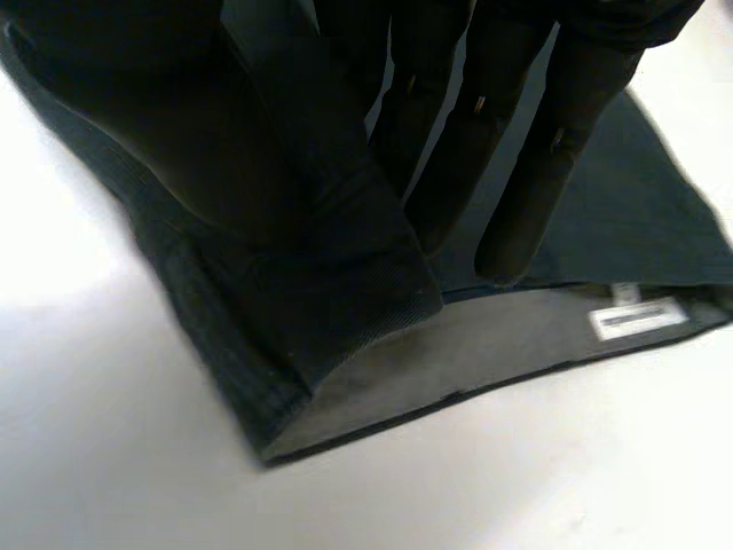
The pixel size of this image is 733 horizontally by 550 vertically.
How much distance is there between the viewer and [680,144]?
392 mm
